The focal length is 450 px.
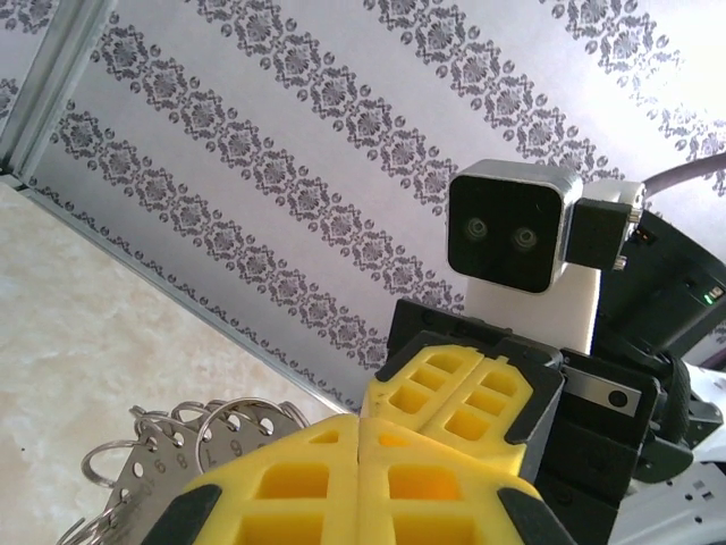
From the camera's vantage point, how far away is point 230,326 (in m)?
0.723

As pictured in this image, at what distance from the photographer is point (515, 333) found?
180mm

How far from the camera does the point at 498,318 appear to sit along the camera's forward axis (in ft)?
0.595

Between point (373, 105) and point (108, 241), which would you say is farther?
point (108, 241)

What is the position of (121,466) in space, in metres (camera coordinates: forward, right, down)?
(0.400, -0.211, 0.171)

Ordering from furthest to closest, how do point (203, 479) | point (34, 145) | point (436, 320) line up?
point (34, 145) → point (436, 320) → point (203, 479)

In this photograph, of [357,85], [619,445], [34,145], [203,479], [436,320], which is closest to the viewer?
[203,479]

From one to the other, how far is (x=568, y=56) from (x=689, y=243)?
0.439 m

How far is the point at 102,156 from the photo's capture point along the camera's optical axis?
62.7cm

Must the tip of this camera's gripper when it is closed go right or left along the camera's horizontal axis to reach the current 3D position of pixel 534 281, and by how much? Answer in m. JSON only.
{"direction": "right", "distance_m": 0.064}

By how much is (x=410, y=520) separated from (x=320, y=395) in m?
0.650

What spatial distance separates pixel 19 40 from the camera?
51.1 cm

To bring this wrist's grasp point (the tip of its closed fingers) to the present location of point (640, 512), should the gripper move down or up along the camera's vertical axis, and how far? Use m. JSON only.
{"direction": "down", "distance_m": 0.181}

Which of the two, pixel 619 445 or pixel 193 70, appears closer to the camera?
pixel 619 445

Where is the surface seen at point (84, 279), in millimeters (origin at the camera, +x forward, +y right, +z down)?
(528, -323, 4)

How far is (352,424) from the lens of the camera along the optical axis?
0.086m

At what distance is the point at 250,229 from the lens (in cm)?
65.9

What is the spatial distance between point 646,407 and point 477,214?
88mm

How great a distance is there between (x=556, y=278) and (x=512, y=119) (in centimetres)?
48.2

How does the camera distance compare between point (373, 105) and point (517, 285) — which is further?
point (373, 105)

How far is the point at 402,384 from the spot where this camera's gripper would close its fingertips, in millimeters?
48

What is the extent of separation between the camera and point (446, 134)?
58.7 cm

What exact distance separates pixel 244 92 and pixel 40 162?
0.322m

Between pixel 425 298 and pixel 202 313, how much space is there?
0.336 meters

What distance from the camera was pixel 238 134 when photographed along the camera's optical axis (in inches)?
23.78

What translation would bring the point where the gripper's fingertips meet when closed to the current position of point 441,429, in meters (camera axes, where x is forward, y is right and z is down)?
(0.028, 0.023, 0.008)

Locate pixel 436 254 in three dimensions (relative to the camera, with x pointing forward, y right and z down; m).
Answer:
(0.657, 0.119, -0.031)
